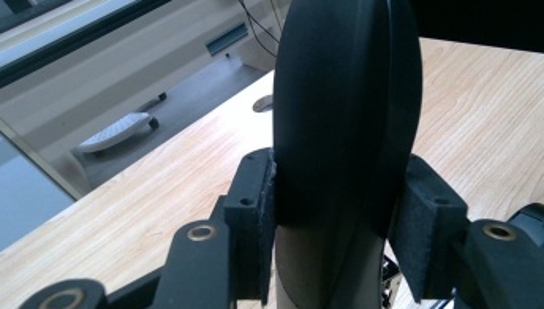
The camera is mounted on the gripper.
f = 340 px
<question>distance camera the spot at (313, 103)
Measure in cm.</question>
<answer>approx. 8 centimetres</answer>
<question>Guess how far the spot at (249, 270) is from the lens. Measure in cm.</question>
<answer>approx. 8 centimetres</answer>
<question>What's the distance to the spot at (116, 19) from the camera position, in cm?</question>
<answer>approx. 101 centimetres</answer>
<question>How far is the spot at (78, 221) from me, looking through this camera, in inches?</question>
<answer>approx. 19 inches</answer>
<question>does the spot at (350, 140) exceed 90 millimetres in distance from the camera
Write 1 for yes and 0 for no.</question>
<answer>0</answer>
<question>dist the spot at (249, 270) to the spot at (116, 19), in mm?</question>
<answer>approx. 1112 millimetres</answer>
